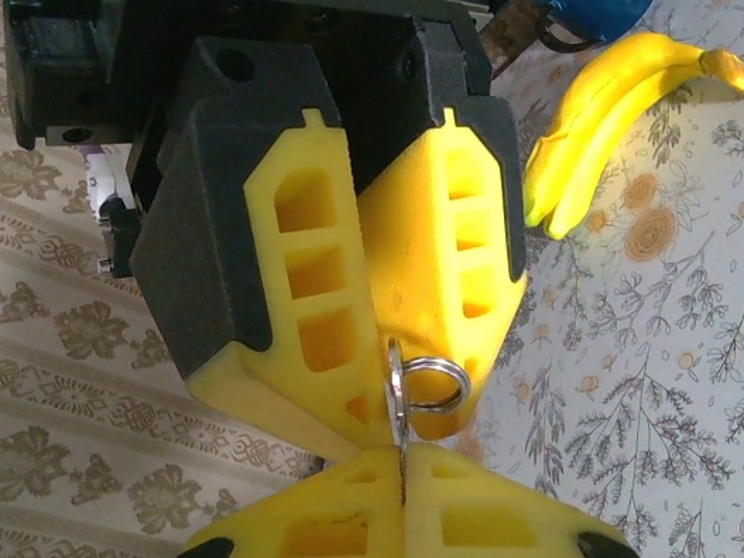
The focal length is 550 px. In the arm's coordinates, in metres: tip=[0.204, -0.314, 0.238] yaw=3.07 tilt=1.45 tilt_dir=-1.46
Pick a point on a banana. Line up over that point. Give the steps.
Banana: pixel (647, 64)
Where the gripper would land: (406, 474)
Offset right in the image ≈ 0.062 m
Offset up in the image ≈ 0.325 m
Image right, in the arm's axes = (cos(yaw), sin(yaw)) = (cos(3.07), sin(3.07)) = (-0.997, 0.072)
Image up, in the arm's axes = (-sin(yaw), cos(yaw)) = (-0.072, -0.997)
Move = offset right × image right + offset up × image up = 0.062 × (-0.997, 0.072) + 0.325 × (-0.072, -0.997) = (-0.085, -0.320) m
New position = tip + move = (0.204, -0.314) + (-0.085, -0.320) = (0.119, -0.634) m
Length of the move = √((-0.085)² + (-0.320)²) = 0.331 m
Already lined up (within 0.02 m)? 0.331 ≥ 0.02, so no
